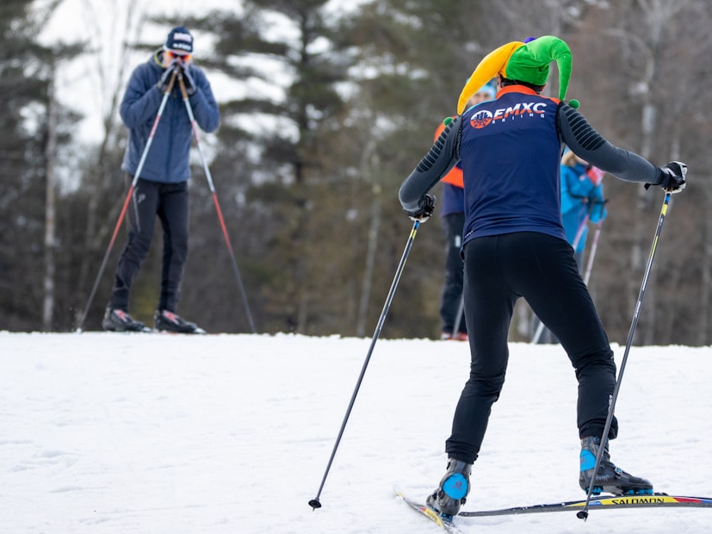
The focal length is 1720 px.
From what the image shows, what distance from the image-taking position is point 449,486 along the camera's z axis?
23.3 feet

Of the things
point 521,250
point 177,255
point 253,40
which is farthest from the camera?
point 253,40

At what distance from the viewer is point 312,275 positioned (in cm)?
5334

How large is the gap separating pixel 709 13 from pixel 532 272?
34.3 metres

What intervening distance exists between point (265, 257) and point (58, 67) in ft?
55.8

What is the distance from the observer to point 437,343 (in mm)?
14233

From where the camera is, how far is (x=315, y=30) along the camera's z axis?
174 ft

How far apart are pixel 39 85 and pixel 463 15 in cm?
1261

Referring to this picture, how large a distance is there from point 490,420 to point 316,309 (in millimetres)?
43076

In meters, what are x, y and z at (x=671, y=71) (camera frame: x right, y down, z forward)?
(7.16, -4.45, 39.04)

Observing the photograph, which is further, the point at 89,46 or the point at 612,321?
the point at 612,321

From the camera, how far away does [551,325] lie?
7.13m

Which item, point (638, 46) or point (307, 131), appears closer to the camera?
point (638, 46)

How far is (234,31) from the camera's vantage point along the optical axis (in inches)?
2070

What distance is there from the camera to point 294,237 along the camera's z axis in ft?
182

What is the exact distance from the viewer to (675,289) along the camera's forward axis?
5032 cm

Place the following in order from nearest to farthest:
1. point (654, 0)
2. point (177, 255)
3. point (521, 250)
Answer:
point (521, 250) < point (177, 255) < point (654, 0)

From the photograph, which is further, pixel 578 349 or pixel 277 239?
pixel 277 239

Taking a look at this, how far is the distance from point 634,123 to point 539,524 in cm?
3676

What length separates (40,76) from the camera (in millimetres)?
44989

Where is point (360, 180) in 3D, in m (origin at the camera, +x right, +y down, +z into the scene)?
(0.13, -2.65, 52.79)

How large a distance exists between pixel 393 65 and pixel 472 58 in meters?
5.54

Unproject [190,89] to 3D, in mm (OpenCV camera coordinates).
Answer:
(-1350, -1452, 14095)
